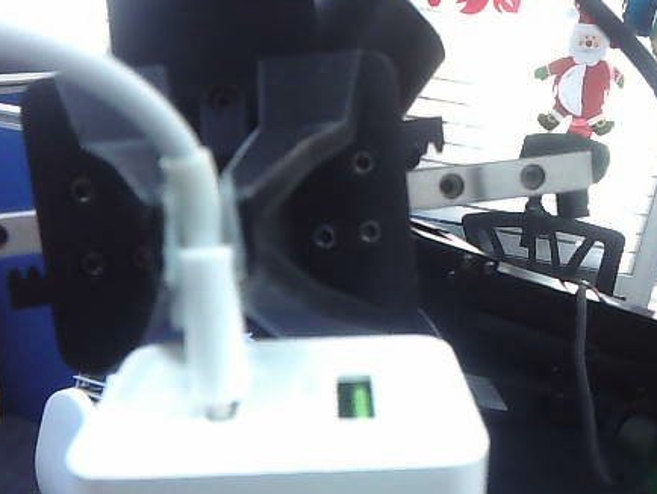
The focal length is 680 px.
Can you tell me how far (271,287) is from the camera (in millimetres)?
165

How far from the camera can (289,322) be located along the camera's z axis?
166 millimetres

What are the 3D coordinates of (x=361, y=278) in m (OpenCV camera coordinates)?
(0.008, 0.008, 0.172)

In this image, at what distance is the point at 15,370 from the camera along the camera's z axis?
2.898ft

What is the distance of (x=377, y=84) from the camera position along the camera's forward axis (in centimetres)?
16.7

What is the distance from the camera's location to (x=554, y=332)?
0.287 m

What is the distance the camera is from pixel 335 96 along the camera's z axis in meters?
0.165

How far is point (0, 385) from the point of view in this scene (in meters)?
0.890

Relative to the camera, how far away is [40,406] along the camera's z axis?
88.9 cm

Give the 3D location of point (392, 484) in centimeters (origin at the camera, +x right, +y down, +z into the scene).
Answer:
(0.7, 2.5, 7.1)

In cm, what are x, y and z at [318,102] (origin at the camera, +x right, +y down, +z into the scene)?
(-0.2, -3.5, 16.7)

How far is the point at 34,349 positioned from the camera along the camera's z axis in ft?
2.872
